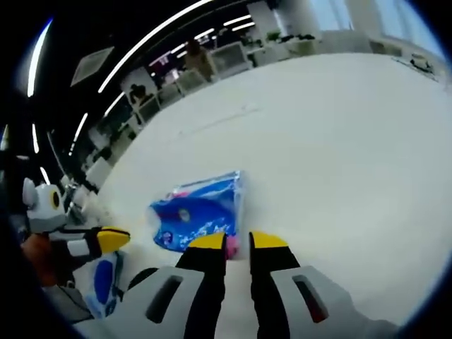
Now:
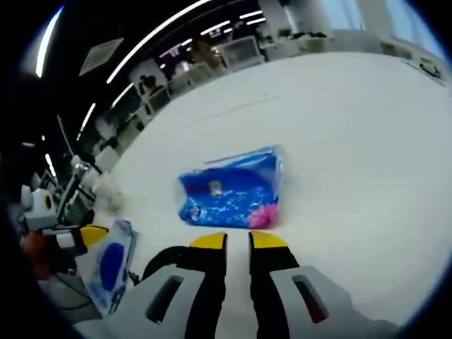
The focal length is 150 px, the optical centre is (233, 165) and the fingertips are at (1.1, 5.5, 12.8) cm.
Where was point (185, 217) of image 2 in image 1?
[159, 242]
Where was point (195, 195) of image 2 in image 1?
[167, 221]
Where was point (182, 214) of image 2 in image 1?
[156, 239]
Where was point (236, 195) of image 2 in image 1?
[202, 223]
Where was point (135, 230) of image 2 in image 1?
[121, 250]
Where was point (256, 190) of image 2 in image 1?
[220, 220]
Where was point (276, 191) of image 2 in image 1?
[236, 224]
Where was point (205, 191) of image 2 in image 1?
[176, 218]
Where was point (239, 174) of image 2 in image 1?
[203, 204]
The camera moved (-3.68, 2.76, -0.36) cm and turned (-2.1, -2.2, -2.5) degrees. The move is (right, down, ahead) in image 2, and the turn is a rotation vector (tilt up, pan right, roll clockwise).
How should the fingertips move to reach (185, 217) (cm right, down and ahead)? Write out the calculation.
In image 1: (159, 242)
Lens distortion: too large to triangulate
Depth by eye ≈ 17.9 cm
Right of the camera ≈ -6.2 cm
Down from the camera ≈ 6.8 cm
From the fingertips = (right, down, depth) - fingertips = (-6.2, 6.8, 17.9) - (1.1, 5.5, 12.8) = (-7.3, 1.3, 5.1) cm
Would closing now pinch that exact spot? no
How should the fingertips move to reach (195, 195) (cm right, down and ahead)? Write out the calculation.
In image 1: (167, 221)
Lens distortion: too large to triangulate
Depth by eye ≈ 19.5 cm
Right of the camera ≈ -5.1 cm
Down from the camera ≈ 4.0 cm
From the fingertips = (right, down, depth) - fingertips = (-5.1, 4.0, 19.5) - (1.1, 5.5, 12.8) = (-6.2, -1.5, 6.7) cm
Would closing now pinch that exact spot? no
